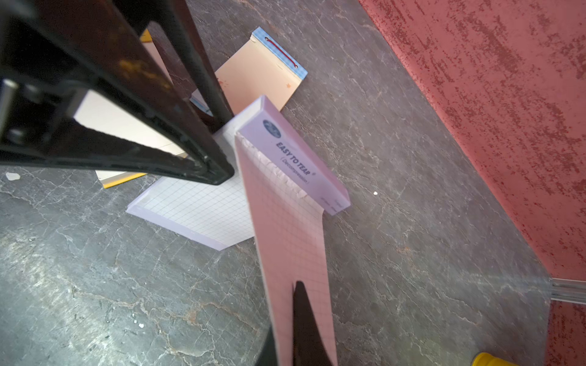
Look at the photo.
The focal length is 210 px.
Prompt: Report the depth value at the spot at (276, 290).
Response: 76 mm

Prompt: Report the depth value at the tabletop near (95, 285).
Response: 174 mm

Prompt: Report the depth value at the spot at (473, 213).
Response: 418 mm

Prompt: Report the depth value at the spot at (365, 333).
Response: 259 mm

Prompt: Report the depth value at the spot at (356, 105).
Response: 360 mm

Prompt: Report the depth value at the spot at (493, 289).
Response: 382 mm

